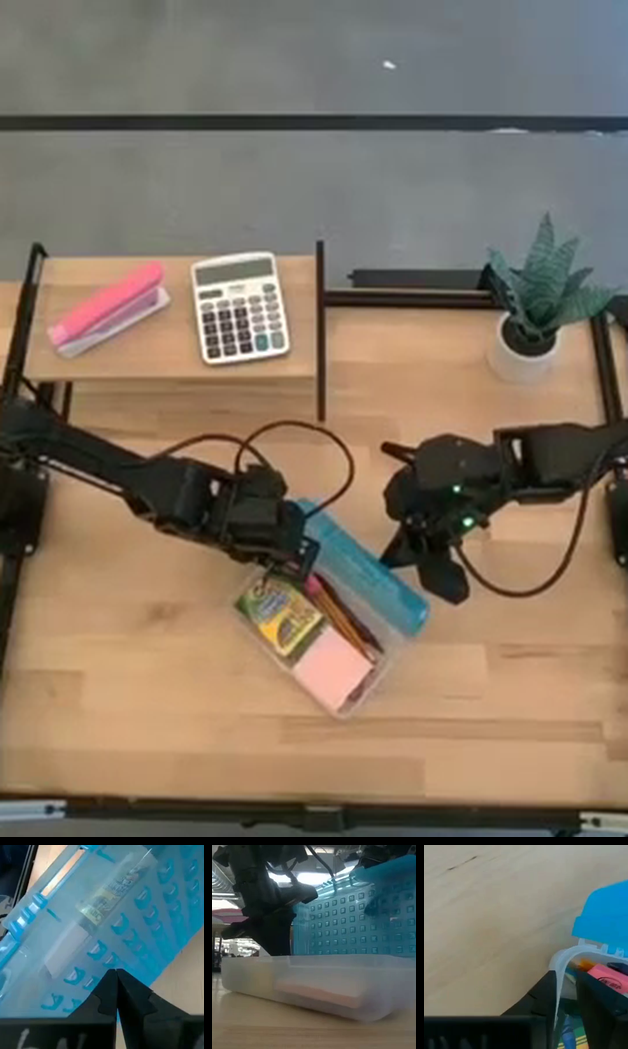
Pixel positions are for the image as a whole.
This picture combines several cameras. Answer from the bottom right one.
Which has the lower depth value, the point at column 424, row 903 or the point at column 602, row 870?
[A] the point at column 602, row 870 [B] the point at column 424, row 903
B
From where the camera stands, is the small pink-red eraser at pixel column 612, row 980 or the point at column 599, row 994 closer?
[A] the small pink-red eraser at pixel column 612, row 980 [B] the point at column 599, row 994
B
How far does the camera sit from the point at column 448, row 943?
[A] 26.1 cm [B] 12.7 cm [C] 6.2 cm [D] 53.6 cm
B
If I'm looking through this camera, how far away is the point at column 519, row 979?
[A] 14.0 cm [B] 26.4 cm
A
Now find how far the small pink-red eraser at pixel column 612, row 980 is from the point at column 548, row 858.
[A] 10.5 cm [B] 21.6 cm [C] 5.1 cm [D] 44.4 cm
A
Check whether the distance from the camera to the point at column 548, row 858 exceeds 6 cm.
[A] No [B] Yes
B
What's the depth to the point at column 474, row 969?
[A] 3.1 cm [B] 13.2 cm [C] 6.4 cm
B
Could you work out the distance between the point at column 448, row 943 and the point at column 599, row 994?
[A] 15.3 cm [B] 10.0 cm [C] 23.5 cm
B
